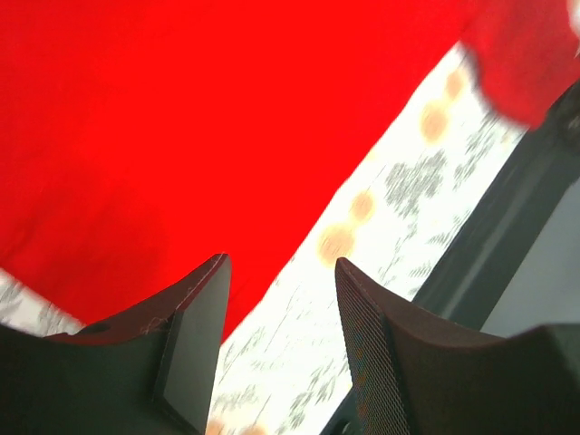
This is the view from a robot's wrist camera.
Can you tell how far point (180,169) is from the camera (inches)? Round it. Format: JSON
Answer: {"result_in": 9}
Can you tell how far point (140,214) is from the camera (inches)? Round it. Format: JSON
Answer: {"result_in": 9}
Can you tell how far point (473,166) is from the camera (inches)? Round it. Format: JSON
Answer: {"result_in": 14}
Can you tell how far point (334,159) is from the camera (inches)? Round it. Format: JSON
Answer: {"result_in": 11}
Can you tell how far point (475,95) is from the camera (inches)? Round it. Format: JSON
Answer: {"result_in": 13}
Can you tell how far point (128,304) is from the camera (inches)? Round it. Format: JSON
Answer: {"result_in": 9}
